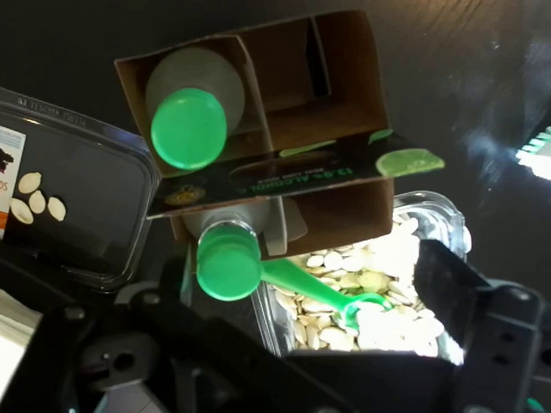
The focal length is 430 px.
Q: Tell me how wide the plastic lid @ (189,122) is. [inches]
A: 1.0 in.
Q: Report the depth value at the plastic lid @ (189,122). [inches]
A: 5.7 in.
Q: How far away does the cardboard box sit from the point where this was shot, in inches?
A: 7.7 in.
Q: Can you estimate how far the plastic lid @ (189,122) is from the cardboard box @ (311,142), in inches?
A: 2.8 in.
